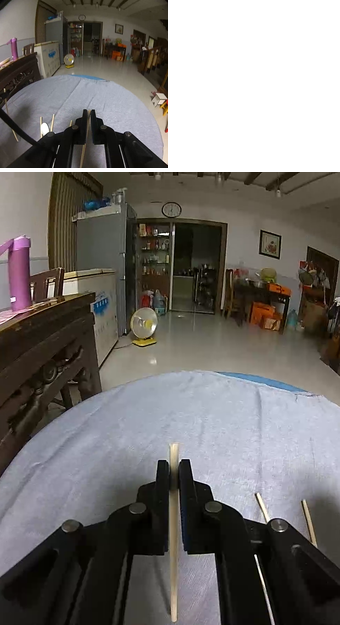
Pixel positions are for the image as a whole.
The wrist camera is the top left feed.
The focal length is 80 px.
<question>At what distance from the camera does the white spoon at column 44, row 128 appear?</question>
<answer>9in</answer>
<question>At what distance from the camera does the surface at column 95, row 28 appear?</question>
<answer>144in</answer>
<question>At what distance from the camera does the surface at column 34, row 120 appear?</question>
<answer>10in</answer>
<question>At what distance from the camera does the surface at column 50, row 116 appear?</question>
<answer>11in</answer>
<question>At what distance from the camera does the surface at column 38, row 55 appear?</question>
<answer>54in</answer>
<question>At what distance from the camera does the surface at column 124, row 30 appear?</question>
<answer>128in</answer>
